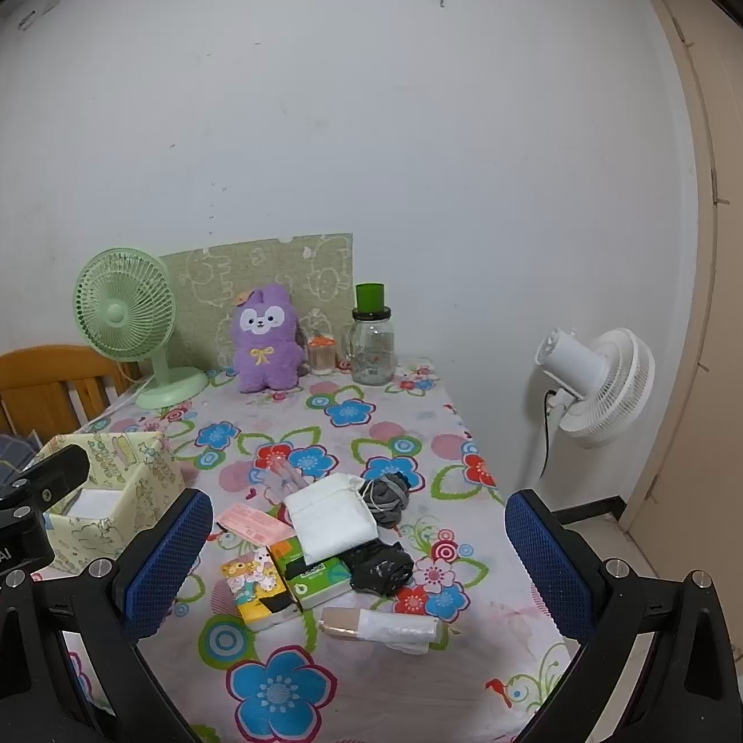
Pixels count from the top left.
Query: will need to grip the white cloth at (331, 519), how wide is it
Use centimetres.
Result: 7.0 cm
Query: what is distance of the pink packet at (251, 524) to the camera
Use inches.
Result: 13.8 in
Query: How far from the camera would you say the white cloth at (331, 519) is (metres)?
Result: 0.309 m
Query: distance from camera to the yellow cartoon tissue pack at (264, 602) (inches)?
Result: 9.9 in
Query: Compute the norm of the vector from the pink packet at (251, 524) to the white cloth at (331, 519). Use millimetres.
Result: 102 mm
